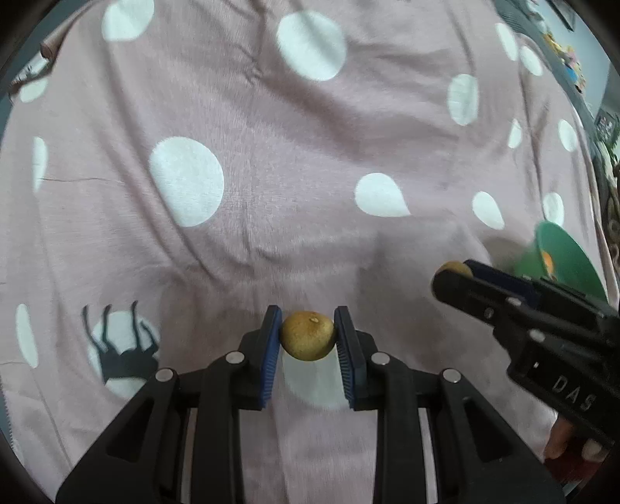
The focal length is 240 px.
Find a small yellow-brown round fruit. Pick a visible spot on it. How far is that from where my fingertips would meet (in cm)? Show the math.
Where the fingertips would meet: at (309, 316), depth ≈ 13.1 cm
Small yellow-brown round fruit: at (308, 340), depth ≈ 10.4 cm
Ahead = object depth − fingertip depth = 10.4 − 13.1 = -2.7 cm
Right of the fingertips ≈ 0.0 cm
Down from the fingertips ≈ 0.5 cm
Straight-line distance = √(ahead² + right² + down²) = √((-2.7)² + 0.0² + 0.5²) = 2.7 cm
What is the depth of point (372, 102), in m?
0.20
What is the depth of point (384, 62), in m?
0.17
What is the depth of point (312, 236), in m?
0.21
